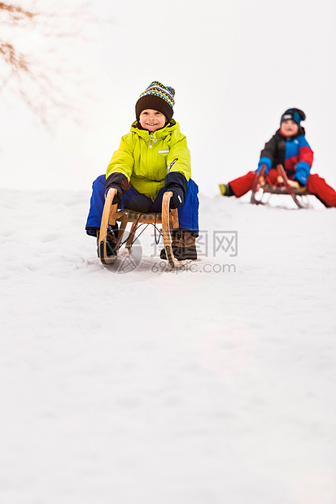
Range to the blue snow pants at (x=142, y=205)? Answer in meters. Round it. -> Approx. 3.2 metres.
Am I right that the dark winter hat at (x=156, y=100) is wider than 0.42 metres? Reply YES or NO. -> NO.
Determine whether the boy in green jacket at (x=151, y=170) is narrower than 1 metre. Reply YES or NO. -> YES.
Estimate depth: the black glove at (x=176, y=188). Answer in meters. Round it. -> Approx. 3.0 metres.
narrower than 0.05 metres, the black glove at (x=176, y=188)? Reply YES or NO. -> NO.
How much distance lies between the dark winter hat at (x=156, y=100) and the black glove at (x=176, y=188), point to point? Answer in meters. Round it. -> Approx. 0.5 metres.
